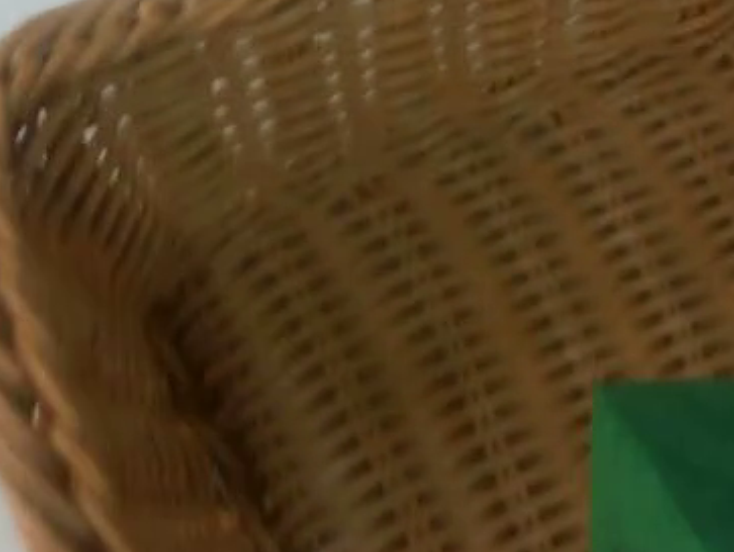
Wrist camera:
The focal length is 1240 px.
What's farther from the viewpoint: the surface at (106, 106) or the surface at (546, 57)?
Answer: surface at (546, 57)
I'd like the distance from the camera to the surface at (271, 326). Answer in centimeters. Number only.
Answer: 25.8
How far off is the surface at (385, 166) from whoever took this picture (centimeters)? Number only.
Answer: 27.2
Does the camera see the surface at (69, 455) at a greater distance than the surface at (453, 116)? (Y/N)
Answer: N
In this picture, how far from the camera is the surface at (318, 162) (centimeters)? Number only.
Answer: 26.5
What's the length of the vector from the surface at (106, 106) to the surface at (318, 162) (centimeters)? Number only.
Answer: 5.3
